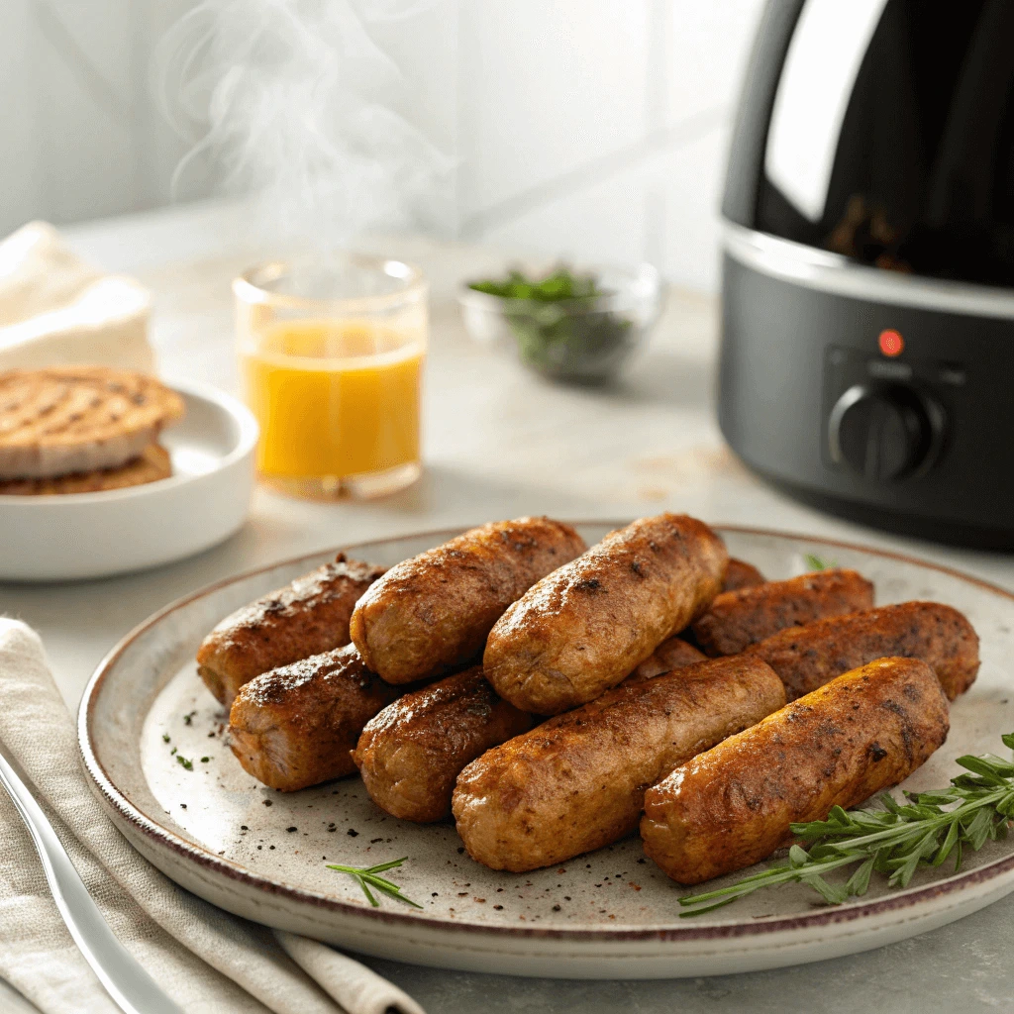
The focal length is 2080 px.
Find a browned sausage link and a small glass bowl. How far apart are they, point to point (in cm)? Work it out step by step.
Browned sausage link: at (602, 763), depth ≈ 57.4 cm
Small glass bowl: at (572, 325), depth ≈ 95.0 cm
Difference across the image ≈ 15.4 cm
Depth difference = 95.0 - 57.4 = 37.6 cm
Straight-line distance = sqrt(difference across the image^2 + depth difference^2) = sqrt(15.4^2 + 37.6^2) = 40.6 cm
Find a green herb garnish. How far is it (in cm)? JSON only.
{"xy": [562, 324], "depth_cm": 94.9}
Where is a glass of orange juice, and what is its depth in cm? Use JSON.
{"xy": [335, 372], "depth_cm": 82.6}
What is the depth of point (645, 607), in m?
0.602
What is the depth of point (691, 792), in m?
0.563
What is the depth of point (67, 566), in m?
0.743
